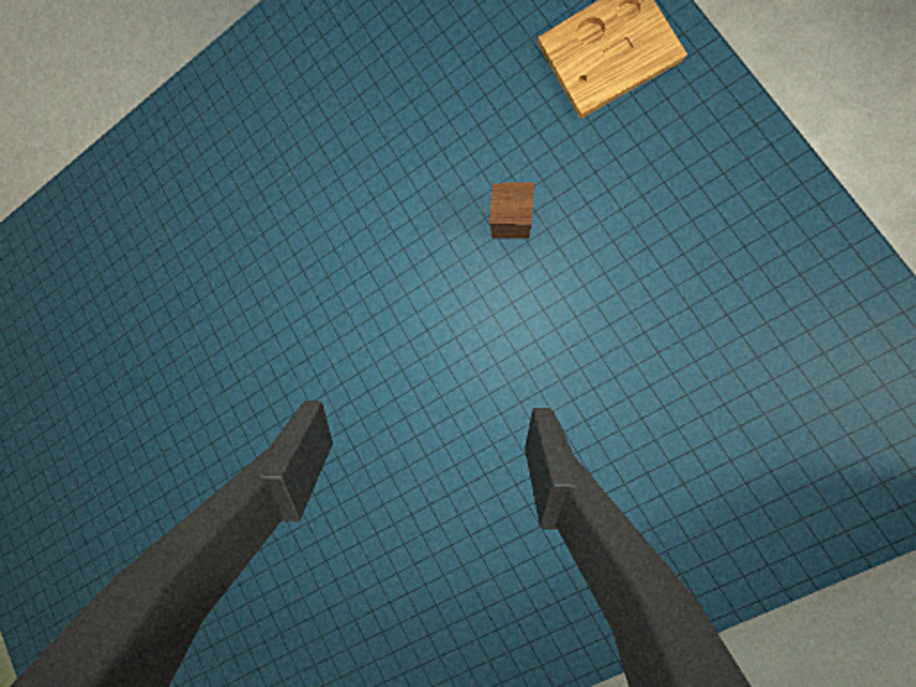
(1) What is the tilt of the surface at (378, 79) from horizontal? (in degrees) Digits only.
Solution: 0
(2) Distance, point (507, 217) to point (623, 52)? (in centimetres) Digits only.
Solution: 25
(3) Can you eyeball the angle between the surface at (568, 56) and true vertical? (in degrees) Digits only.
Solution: 90
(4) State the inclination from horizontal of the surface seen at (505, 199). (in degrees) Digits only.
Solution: 0
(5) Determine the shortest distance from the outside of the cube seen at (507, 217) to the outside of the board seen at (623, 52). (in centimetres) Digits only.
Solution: 11
